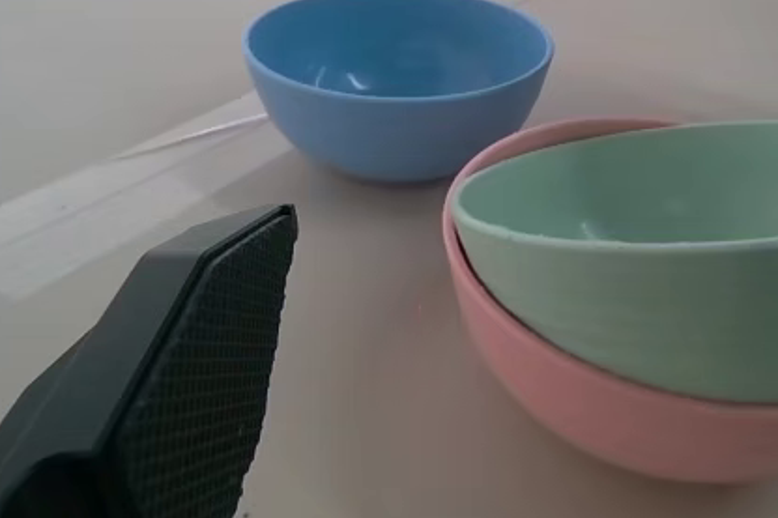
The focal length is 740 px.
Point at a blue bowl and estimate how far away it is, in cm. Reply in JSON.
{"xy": [388, 83], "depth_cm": 40.5}
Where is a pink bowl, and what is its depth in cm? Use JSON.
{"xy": [649, 431], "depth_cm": 16.9}
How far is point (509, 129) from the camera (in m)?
0.33
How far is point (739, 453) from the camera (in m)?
0.17
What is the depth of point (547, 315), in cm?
17.2
